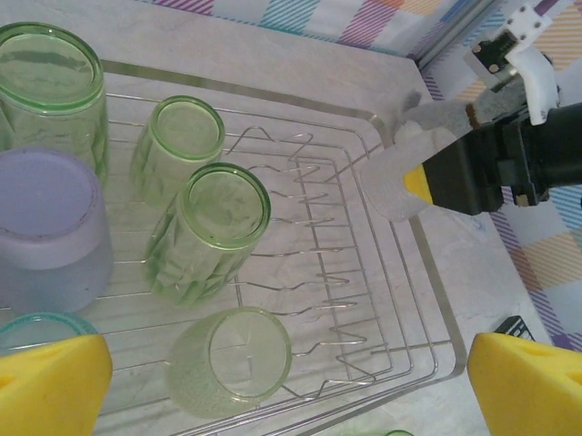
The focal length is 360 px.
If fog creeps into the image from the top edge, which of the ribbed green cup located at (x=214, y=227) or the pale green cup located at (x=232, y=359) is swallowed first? the ribbed green cup
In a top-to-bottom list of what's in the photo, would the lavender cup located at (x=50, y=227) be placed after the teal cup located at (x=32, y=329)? no
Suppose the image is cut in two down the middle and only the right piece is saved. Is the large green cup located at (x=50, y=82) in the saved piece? no
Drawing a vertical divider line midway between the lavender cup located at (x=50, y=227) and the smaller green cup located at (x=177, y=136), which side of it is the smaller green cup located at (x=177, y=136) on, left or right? right
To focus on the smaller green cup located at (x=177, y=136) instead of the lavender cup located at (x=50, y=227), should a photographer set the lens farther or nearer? farther
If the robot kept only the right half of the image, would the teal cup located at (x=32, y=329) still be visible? no
